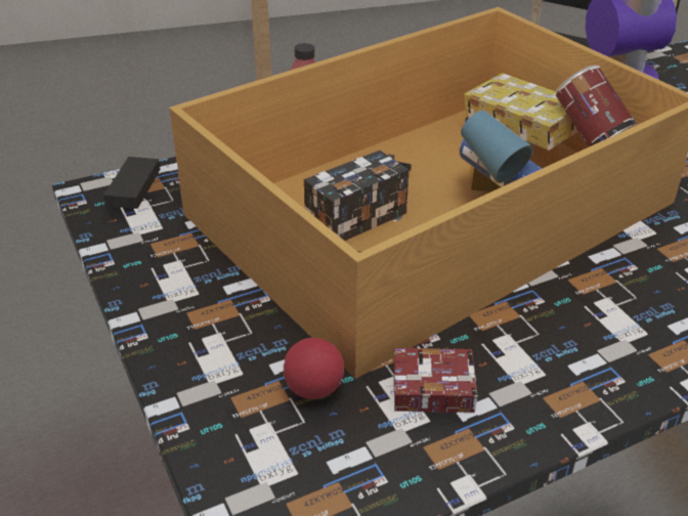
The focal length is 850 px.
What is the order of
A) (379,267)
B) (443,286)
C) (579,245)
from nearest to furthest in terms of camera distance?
(379,267)
(443,286)
(579,245)

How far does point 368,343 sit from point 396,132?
53.5 cm

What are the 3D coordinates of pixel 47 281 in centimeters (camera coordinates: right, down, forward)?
(-79.8, 6.2, 234.9)

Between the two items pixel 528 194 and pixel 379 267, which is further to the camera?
pixel 528 194

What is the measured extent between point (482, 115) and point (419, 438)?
0.459 metres

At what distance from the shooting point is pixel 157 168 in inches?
51.16

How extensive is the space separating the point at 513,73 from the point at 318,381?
0.739 m

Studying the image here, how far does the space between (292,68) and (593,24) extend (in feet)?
1.884

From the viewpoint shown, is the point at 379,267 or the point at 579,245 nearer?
the point at 379,267

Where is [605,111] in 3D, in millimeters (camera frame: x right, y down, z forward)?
(367, -207, 1184)

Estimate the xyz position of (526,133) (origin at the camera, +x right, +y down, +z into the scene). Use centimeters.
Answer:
(27.5, -18.7, 127.2)

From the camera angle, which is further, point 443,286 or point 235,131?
point 235,131

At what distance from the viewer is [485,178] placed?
1.257 m

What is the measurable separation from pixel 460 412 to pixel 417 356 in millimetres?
79

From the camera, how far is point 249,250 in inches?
42.58

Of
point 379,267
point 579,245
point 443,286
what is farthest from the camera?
point 579,245

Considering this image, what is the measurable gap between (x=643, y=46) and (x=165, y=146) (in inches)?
72.01

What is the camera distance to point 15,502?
179.1 cm

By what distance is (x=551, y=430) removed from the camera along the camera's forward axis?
35.91 inches

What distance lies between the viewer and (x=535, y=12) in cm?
253.4

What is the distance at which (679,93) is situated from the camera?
1.167 metres

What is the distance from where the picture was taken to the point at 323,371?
2.979 feet

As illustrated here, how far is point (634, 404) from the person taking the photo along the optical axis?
3.085ft
